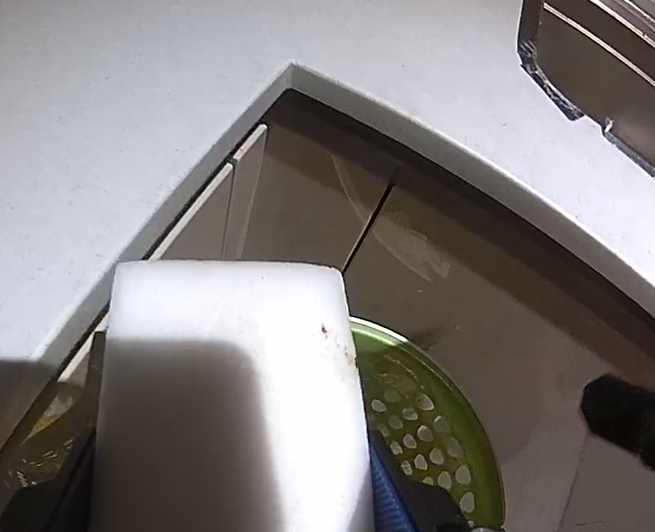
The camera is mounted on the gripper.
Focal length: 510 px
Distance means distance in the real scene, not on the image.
**Estimate the distance that separates point (476,122) and point (351,8). No need to be exact. Tell me briefly.**
About 10cm apart.

**How far into the scene is point (324,173), counting from the camera? No need to be exact. Tell me briefly.**
I'd estimate 31cm.

**depth from camera for point (605,402)
No need to be exact. Tell me briefly.**
12cm.

**What is the distance between the camera and point (437,212)? No need to be exact. Tell me briefly.**
About 29cm from the camera.

